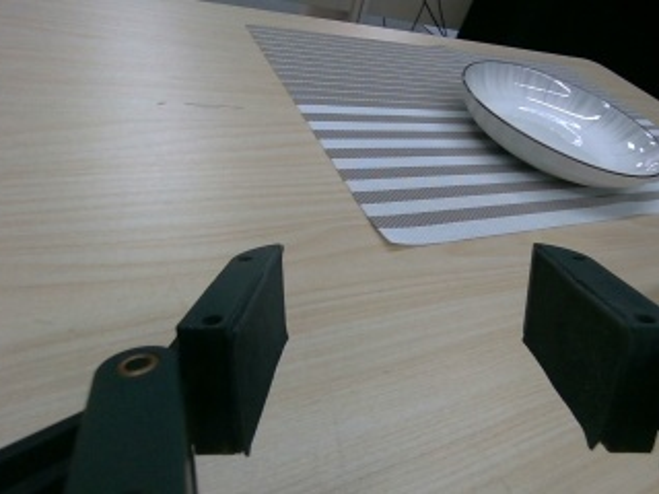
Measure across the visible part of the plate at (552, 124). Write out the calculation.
True size ≈ 17.1 cm
Edge pixels: (463, 81), (655, 176)
Apparent size = √((655 − 463)² + (176 − 81)²) = 214 px
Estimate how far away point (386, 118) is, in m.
0.35
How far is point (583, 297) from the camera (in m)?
0.08
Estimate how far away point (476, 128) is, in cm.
38.0
